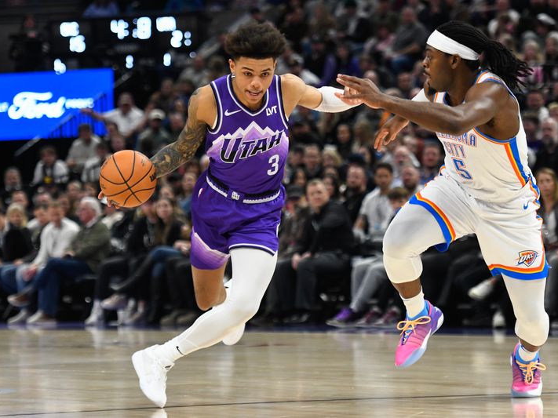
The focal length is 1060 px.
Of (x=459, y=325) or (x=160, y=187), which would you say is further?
(x=160, y=187)

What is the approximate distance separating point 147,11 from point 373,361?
13.0m

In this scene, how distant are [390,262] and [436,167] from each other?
5850 millimetres

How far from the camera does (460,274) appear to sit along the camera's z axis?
979cm

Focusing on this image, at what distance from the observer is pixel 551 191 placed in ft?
31.8

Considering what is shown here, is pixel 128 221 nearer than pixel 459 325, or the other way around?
pixel 459 325

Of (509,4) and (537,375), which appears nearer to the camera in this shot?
(537,375)

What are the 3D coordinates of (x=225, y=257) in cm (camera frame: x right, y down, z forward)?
(-28, 25, 551)

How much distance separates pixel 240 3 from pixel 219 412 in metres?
15.6

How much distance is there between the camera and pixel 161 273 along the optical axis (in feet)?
38.2

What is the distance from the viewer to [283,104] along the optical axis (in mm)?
5363

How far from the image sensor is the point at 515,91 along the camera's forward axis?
557cm

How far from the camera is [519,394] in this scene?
5.19 metres

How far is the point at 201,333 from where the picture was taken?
5.06 meters

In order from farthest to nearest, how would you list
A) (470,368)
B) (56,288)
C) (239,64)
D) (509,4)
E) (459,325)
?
(509,4) > (56,288) > (459,325) > (470,368) > (239,64)

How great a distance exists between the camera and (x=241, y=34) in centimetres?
513

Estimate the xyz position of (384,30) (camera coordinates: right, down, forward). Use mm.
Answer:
(1561, -2625, 15653)

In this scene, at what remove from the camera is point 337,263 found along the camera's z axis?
35.0 ft

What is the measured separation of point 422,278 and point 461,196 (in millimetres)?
4619

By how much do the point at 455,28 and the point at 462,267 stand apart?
4.93 meters

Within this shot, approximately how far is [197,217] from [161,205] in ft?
20.2

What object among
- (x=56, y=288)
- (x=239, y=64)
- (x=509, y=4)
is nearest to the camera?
(x=239, y=64)

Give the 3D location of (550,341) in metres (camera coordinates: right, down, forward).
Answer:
(2.16, 1.06, 8.45)
